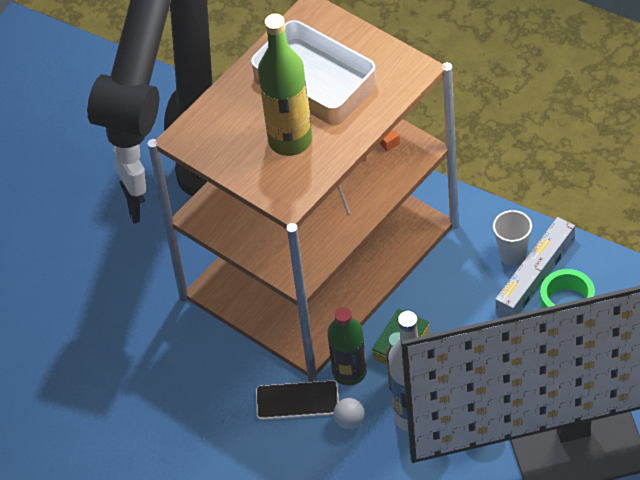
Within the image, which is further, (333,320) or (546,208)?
(546,208)

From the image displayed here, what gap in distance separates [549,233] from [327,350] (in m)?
0.468

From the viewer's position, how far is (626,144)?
19.521 feet

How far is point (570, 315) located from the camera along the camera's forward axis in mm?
4045

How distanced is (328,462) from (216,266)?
1.549 ft

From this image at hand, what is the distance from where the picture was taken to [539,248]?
458.1cm

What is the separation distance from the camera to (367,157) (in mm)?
4491

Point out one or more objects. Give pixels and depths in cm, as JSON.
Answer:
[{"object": "bottle", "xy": [346, 348], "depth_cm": 439.3}, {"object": "ball", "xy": [349, 413], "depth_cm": 439.4}]

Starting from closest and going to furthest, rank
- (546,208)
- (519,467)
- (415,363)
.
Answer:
1. (415,363)
2. (519,467)
3. (546,208)

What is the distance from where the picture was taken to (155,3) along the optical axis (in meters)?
4.229

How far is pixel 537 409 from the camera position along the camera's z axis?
13.941 feet

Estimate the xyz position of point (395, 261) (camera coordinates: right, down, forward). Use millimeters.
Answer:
(140, 40, 4625)

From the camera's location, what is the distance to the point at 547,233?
15.091 ft

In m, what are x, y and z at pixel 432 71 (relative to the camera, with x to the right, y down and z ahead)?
(0.194, -0.291, 4.309)

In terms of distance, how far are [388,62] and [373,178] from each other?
0.240 m

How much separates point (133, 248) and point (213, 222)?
1.065 feet

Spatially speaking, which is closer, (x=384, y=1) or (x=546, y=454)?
(x=546, y=454)

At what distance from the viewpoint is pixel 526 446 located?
14.355 ft
